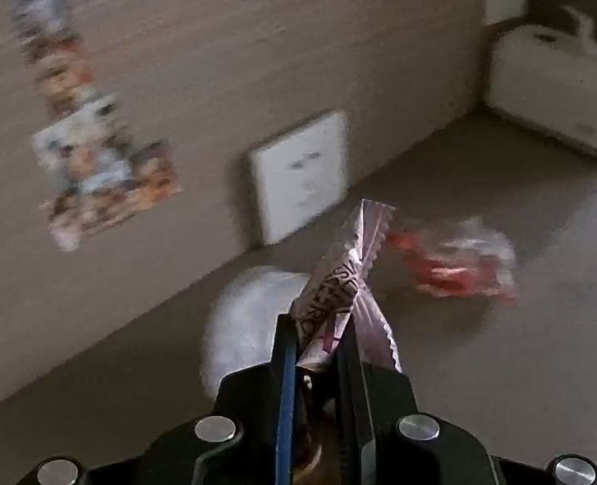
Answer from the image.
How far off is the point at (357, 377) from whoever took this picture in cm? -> Approximately 9.4 cm.
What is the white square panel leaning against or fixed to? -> The wall at the back
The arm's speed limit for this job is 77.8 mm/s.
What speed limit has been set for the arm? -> The arm's speed limit is 77.8 mm/s.
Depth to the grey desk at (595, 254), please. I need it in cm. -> Approximately 35.1 cm.
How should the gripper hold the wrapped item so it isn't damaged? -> Gently, without crushing it
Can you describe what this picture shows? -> A black gripper holds a small item in a pink wrapper above a grey surface, with a white square object, a red and clear plastic packet, a blurry white round object and some pictures on the wall behind.
